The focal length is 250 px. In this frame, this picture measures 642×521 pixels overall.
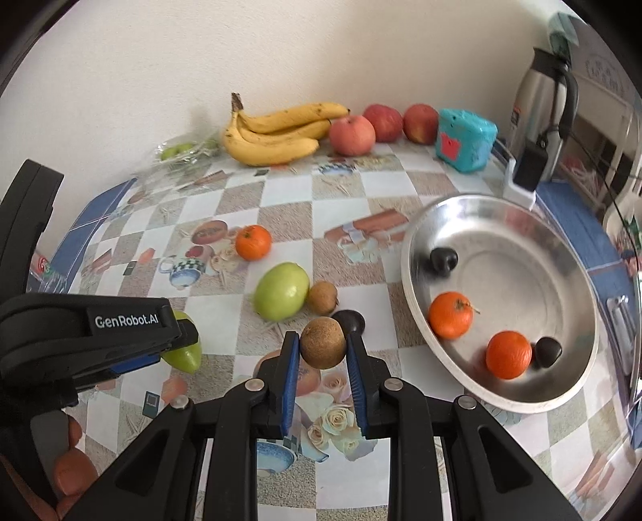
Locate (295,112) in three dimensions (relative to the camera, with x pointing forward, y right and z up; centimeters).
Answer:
(34.4, -4.1, 27.3)

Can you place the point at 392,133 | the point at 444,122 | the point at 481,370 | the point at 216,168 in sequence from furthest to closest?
1. the point at 216,168
2. the point at 392,133
3. the point at 444,122
4. the point at 481,370

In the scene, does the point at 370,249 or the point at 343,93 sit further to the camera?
the point at 343,93

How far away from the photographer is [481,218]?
0.231 meters

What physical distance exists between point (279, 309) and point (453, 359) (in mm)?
135

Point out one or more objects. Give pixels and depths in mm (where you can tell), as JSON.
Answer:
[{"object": "oranges", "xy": [450, 315], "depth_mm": 156}, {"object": "bench", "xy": [433, 188], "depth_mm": 282}, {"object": "tray", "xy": [578, 281]}, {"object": "brown fruit", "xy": [323, 347], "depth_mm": 108}, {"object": "flask", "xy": [536, 100]}]

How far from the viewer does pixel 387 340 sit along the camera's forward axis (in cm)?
18.2

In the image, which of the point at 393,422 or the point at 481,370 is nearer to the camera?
the point at 393,422

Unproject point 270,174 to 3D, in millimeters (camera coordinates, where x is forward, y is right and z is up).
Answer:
(334, -72, 147)

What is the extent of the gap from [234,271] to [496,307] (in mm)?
257

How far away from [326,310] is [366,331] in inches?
1.43

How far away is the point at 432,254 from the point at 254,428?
199 mm

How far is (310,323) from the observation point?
11.9 centimetres

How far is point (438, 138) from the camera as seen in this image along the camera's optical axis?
1.023 ft

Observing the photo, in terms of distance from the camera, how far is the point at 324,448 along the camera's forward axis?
138mm

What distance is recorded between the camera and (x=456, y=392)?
0.487 ft

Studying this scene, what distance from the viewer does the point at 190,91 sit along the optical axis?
347 millimetres

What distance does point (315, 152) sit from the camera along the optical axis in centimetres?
37.1
